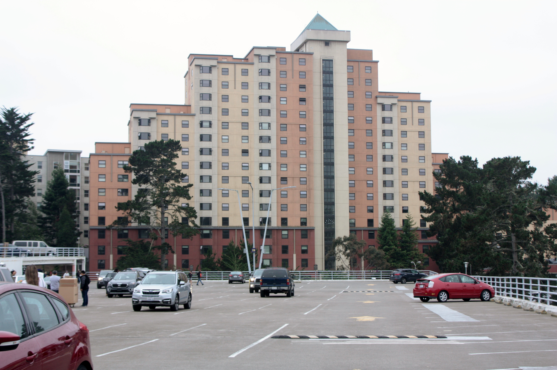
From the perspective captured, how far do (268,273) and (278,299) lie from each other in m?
2.46

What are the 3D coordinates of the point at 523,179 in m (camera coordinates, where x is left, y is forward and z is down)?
(-27.13, 63.19, -0.66)

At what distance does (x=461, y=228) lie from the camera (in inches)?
2852

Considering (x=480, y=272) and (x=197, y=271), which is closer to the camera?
(x=480, y=272)

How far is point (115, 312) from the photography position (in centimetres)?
2389

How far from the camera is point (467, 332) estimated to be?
15578mm

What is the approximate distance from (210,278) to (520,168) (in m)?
41.1

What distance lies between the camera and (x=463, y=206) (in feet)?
252

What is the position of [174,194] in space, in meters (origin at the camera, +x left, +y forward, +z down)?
(14.32, 78.94, 1.35)

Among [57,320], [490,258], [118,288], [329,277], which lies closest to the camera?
[57,320]

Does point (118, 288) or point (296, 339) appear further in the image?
point (118, 288)

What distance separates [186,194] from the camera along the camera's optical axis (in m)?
78.8

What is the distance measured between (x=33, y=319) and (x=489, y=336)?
12.2 meters

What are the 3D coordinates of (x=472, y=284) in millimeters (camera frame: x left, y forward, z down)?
(-9947, 29328, 5120)

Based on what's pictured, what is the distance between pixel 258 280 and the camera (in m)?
43.6

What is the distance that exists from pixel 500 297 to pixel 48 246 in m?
66.1

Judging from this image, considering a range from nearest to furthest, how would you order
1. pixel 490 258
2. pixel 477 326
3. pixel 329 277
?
pixel 477 326 → pixel 490 258 → pixel 329 277

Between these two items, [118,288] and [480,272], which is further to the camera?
[480,272]

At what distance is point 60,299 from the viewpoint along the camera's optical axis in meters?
6.86

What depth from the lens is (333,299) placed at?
33500 mm

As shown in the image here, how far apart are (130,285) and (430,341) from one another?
2712 centimetres

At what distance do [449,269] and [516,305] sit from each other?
4533 centimetres

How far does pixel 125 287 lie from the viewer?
36.9 m
